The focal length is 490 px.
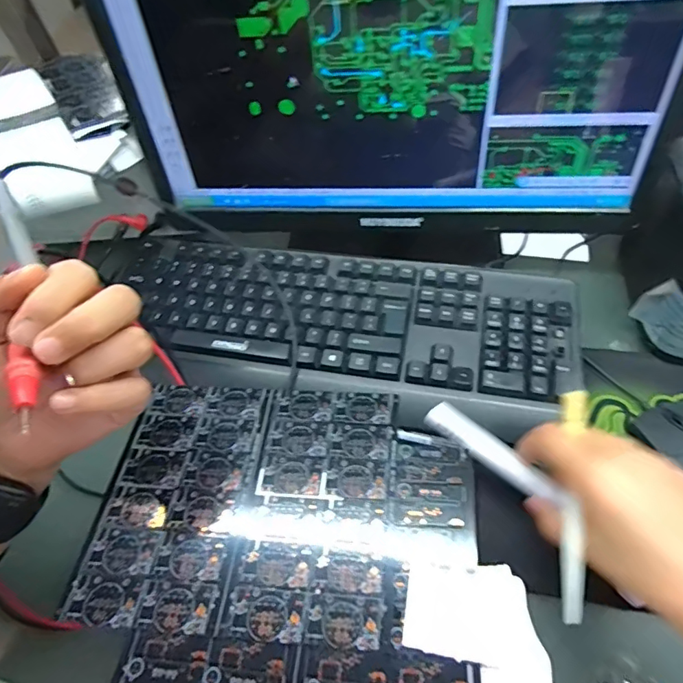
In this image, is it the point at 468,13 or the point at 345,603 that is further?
the point at 468,13

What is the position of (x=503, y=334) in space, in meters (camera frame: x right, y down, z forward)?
(0.138, -0.006, 0.415)

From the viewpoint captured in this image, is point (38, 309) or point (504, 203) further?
point (504, 203)

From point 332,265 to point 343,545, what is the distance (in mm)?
276

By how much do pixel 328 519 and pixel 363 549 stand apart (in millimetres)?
25

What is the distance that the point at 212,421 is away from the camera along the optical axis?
1.040ft

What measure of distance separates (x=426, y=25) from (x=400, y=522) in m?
0.328

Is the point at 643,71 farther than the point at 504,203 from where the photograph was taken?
No

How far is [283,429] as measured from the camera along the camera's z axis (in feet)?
1.014

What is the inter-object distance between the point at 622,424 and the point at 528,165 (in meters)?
0.227

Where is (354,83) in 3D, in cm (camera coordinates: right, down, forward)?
(1.0, -19.8, 37.4)

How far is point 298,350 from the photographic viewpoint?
16.88 inches

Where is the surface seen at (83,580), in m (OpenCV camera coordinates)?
(-0.133, 0.124, 0.260)

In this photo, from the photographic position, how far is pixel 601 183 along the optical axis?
15.84 inches

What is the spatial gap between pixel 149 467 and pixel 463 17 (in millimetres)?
360

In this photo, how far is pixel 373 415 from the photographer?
12.24 inches

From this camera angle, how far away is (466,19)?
13.11 inches

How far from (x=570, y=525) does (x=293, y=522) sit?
16.1 centimetres

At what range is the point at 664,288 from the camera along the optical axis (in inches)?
15.36

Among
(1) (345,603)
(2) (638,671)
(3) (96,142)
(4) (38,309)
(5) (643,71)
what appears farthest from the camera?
(3) (96,142)

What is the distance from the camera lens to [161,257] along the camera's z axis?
497 millimetres

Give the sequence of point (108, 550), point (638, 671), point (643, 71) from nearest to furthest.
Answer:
1. point (108, 550)
2. point (638, 671)
3. point (643, 71)

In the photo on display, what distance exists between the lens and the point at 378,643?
0.233m
